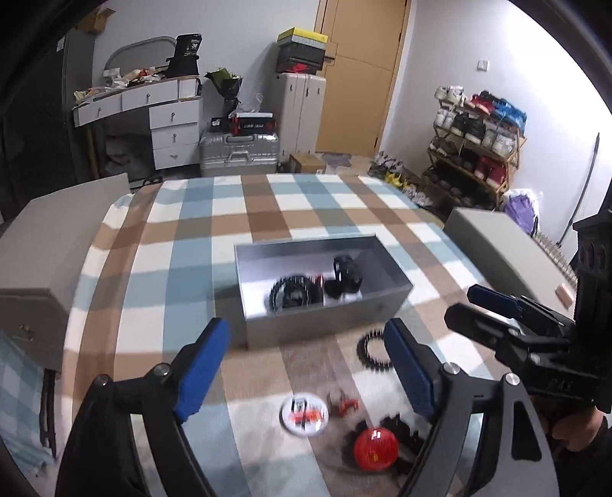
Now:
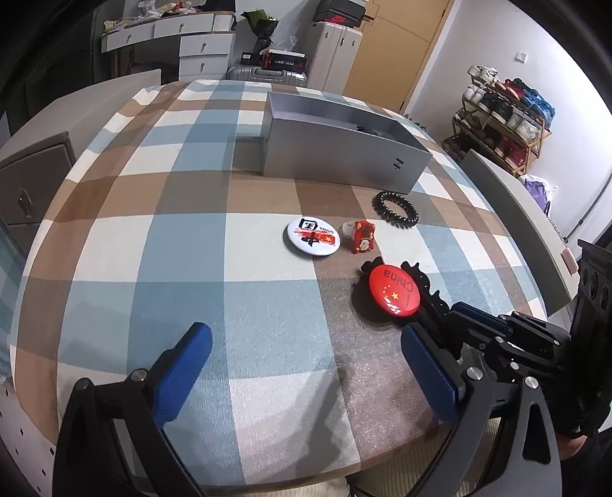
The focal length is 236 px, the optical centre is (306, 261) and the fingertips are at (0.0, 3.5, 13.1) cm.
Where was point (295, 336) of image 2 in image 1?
out of view
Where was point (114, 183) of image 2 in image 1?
[114, 365]
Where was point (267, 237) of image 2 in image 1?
[267, 423]
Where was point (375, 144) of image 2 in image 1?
[353, 305]
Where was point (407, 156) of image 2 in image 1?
[387, 300]
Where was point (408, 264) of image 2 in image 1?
[389, 418]
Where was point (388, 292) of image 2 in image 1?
[372, 455]
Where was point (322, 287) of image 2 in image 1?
[319, 461]
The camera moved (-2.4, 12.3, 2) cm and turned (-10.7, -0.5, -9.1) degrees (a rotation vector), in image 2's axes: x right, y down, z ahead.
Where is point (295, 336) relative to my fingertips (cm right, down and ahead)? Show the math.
Same point in image 1: out of view, so can't triangulate
Estimated depth ≈ 13.9 cm
Right of the camera ≈ -0.7 cm
Down from the camera ≈ 4.6 cm
From the fingertips = (right, down, depth) − fingertips = (-0.7, 4.6, 13.9) − (0.0, 3.5, 13.1) = (-0.7, 1.1, 0.8) cm
Would closing now pinch that exact spot? maybe
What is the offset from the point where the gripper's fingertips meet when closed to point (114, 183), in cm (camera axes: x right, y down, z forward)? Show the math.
Same point in image 1: (114, 365)
Lens distortion: too large to triangulate
Estimated depth ≈ 17.1 cm
Right of the camera ≈ -19.7 cm
Down from the camera ≈ -7.9 cm
From the fingertips = (right, down, depth) − fingertips = (-19.7, -7.9, 17.1) − (0.0, 3.5, 13.1) = (-19.7, -11.4, 4.0) cm
Would closing now pinch that exact spot? no
